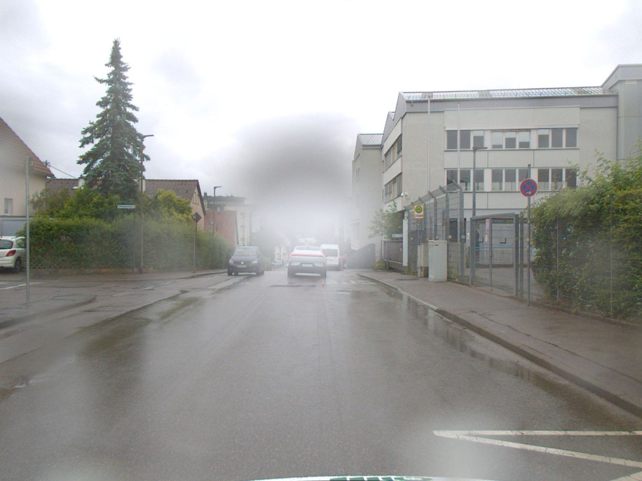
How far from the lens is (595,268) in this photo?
39.7ft

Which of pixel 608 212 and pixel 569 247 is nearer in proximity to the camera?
pixel 608 212

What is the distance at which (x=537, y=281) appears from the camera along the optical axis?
15.2 metres

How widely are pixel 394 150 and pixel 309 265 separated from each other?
120ft

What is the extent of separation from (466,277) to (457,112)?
34.8m

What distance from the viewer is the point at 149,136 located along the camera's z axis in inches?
1205

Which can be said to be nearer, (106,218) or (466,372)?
(466,372)

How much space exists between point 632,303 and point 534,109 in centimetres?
4613

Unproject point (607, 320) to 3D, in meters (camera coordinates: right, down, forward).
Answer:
(5.17, 1.37, 11.48)

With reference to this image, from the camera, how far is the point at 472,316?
12.9 metres

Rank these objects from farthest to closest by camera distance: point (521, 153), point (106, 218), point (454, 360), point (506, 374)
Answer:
point (521, 153), point (106, 218), point (454, 360), point (506, 374)

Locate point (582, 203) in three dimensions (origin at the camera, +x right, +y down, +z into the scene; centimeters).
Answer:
(481, -66, 1174)

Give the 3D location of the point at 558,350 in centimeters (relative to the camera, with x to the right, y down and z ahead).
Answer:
(320, 142, 861)

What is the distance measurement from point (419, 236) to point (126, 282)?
1429cm

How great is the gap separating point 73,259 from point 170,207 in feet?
62.7

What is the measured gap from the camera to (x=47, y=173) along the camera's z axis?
40435mm

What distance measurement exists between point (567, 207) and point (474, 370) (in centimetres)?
658

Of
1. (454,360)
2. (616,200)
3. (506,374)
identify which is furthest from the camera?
(616,200)

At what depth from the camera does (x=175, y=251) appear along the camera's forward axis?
119 ft

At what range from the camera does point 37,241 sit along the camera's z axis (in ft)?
92.0

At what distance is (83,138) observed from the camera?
32.5m

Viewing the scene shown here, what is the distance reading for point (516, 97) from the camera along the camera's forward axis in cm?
5364

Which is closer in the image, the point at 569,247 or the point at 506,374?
the point at 506,374
